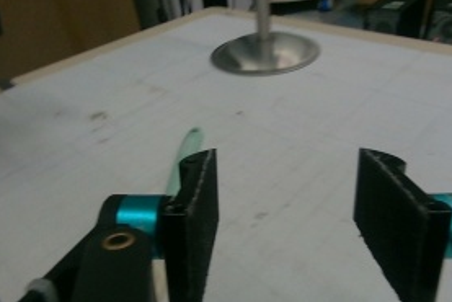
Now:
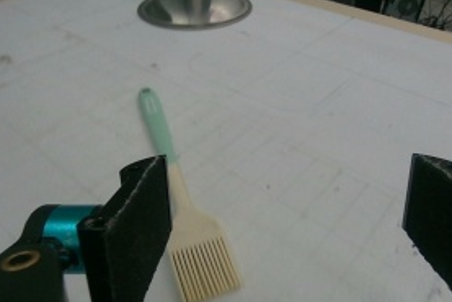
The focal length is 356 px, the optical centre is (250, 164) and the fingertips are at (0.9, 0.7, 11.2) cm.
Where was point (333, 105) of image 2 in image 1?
[431, 144]
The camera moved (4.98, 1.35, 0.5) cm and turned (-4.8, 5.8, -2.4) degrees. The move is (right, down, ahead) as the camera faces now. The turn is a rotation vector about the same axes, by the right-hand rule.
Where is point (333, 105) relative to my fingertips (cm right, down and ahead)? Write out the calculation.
Same point in image 1: (431, 144)
Lens distortion: small
Without the rotation = (431, 144) rotated by (4.8, -5.8, 2.4) degrees = (390, 122)
Parallax in x = 390 - 333 = 57 px
Pixels from centre = 390 - 250 = 140 px
Depth = (focal length × move right - pixels from centre × move ahead) / parallax = (356 × 4.98 - 140 × 0.5) / 57 = (1772.88 - 70) / 57 = 1702.88 / 57 = 29.9 cm
Right of the camera = (x - centre x) × depth / focal length = (333 - 250) × 29.9 / 356 = 7.0 cm
Down from the camera = (y - centre y) × depth / focal length = (105 - 164) × 29.9 / 356 = -5.0 cm
Offset = (right, down, depth) - fingertips = (7.0, -5.0, 29.9) - (0.9, 0.7, 11.2) = (6.1, -5.7, 18.7) cm
Between the fingers? no
